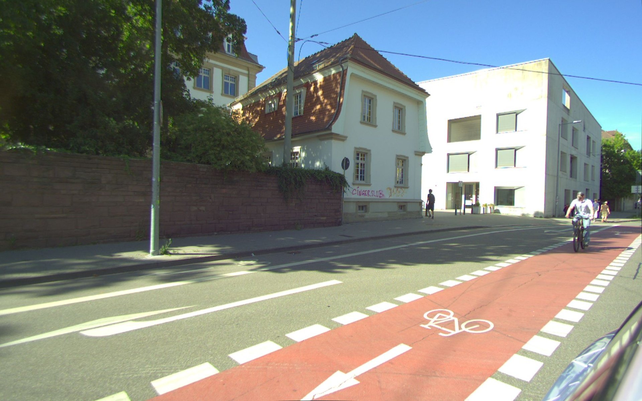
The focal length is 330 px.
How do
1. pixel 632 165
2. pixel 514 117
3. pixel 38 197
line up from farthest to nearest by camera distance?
pixel 632 165, pixel 514 117, pixel 38 197

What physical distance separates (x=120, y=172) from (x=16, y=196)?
7.58ft

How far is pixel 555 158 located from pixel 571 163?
6.66m

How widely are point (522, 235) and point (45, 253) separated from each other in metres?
16.4

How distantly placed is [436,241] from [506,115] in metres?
26.0

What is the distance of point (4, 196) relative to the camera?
784cm

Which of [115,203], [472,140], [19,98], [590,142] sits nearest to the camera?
[115,203]

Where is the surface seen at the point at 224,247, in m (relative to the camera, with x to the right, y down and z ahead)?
(-2.56, 1.36, 9.18)

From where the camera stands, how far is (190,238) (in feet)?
33.9

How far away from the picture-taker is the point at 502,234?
48.2 feet

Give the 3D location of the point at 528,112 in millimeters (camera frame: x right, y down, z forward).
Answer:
(19504, -7509, 30586)

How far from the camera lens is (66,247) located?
329 inches

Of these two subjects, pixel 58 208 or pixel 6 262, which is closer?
pixel 6 262

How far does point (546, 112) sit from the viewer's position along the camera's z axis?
29.2m

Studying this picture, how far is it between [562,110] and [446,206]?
13903 mm

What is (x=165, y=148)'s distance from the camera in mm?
12457

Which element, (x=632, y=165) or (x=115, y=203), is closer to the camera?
(x=115, y=203)

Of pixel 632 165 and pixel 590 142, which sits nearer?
pixel 590 142

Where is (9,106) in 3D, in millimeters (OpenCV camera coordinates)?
(-9088, -2572, 9835)

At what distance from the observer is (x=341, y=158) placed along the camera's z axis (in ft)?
55.5

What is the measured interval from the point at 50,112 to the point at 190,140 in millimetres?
4116

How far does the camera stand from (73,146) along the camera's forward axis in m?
9.63

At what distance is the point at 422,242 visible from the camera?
1140 cm
